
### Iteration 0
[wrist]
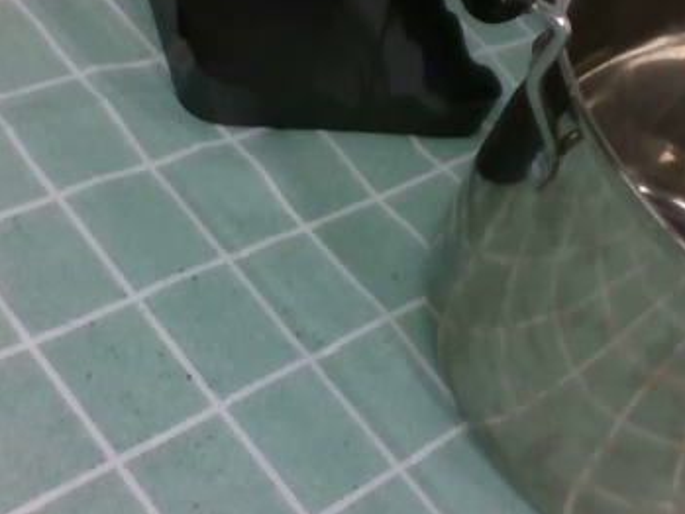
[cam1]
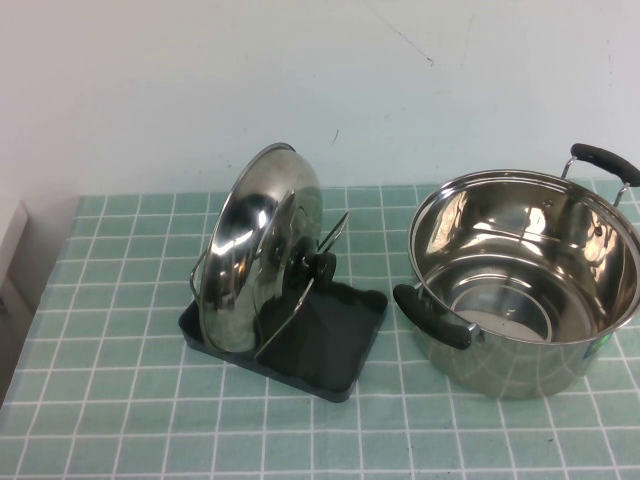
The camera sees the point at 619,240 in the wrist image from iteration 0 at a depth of 33 cm.

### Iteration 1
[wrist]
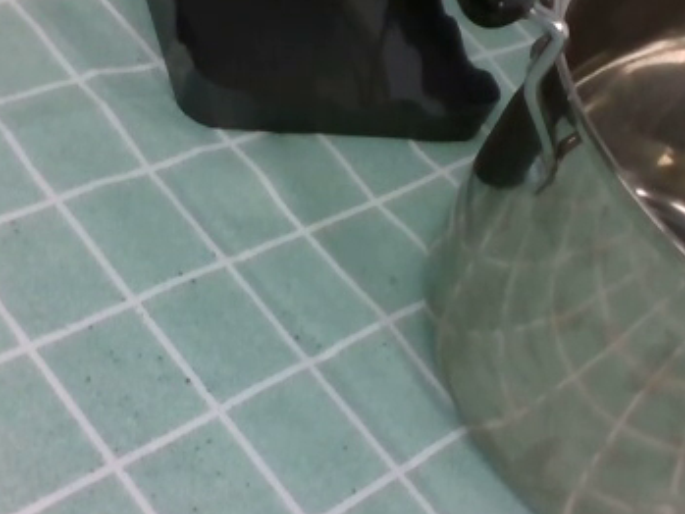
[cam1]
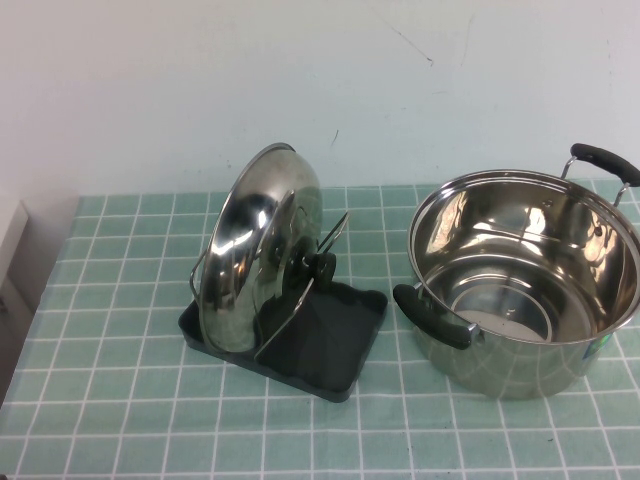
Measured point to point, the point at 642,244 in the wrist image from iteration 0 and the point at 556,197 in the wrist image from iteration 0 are 4 cm apart.
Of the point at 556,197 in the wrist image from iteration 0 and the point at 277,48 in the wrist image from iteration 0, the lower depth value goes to the point at 556,197 in the wrist image from iteration 0.
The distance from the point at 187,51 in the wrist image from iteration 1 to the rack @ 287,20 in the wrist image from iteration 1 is 6 cm.
